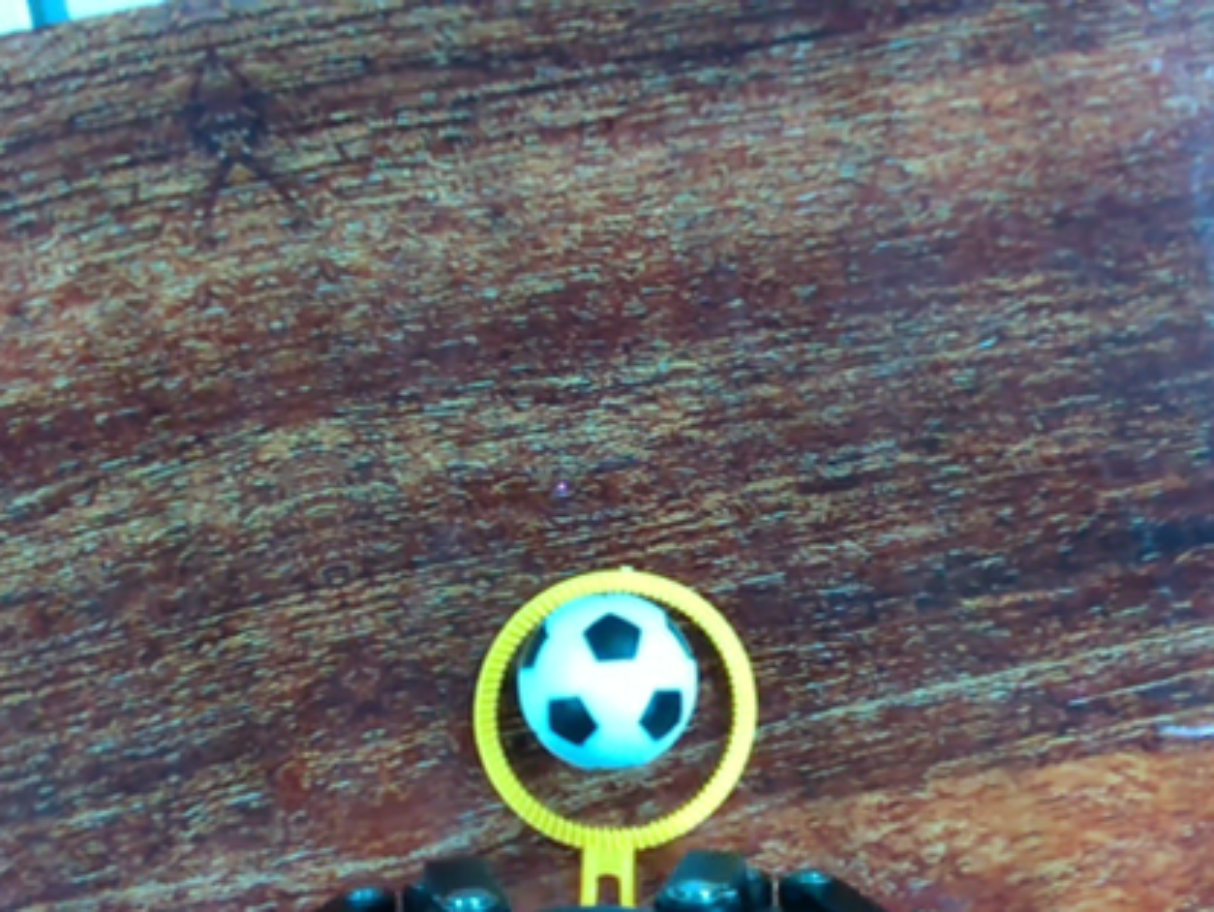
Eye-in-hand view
Q1. Check whether the width of the ball @ 602,663 is under 0.02 meters. (Y/N)
A1. N

Q2. If I'm looking through this camera, how far away is the ball @ 602,663? No need to be exact.
A2. 0.24 meters

